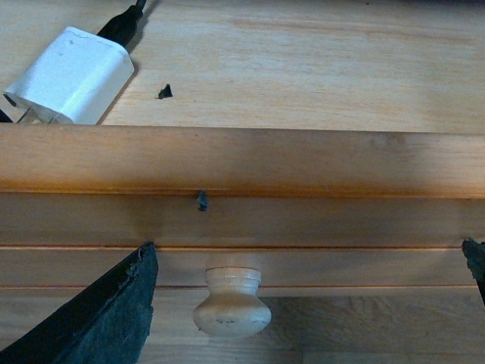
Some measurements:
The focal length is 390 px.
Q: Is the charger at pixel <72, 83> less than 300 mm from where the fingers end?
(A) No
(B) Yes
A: (B)
